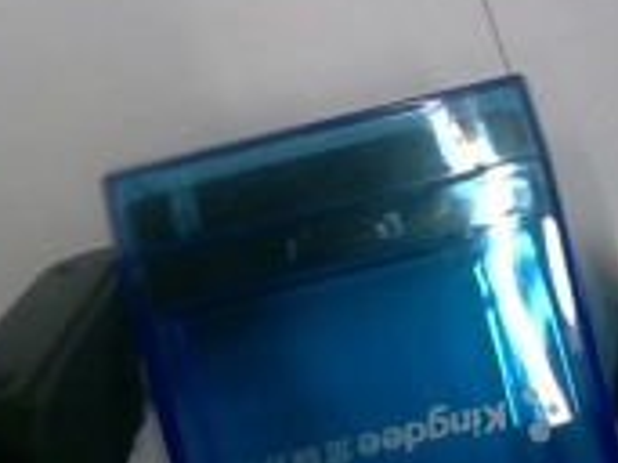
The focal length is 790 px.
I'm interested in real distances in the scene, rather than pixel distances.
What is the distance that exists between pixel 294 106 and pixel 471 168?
0.034m

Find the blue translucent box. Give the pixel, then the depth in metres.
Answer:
(370,377), 0.084 metres

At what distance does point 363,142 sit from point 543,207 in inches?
0.84

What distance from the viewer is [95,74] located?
114 millimetres

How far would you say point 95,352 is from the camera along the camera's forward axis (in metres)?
0.074

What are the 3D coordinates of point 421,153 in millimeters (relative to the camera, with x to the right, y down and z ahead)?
(12, -9, 88)

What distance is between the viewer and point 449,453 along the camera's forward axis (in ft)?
0.273

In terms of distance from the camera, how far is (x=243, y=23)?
0.115 metres

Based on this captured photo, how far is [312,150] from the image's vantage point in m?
0.088

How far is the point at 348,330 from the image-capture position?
0.085m

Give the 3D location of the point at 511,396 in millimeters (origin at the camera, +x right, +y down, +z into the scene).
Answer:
(22, 18, 84)

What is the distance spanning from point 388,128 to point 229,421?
0.120 ft

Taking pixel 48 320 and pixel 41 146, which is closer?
pixel 48 320

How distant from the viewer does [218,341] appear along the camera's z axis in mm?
86

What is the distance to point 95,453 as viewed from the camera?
7.4 cm

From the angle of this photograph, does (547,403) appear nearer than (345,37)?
Yes

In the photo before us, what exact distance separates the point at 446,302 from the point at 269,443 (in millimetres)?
25
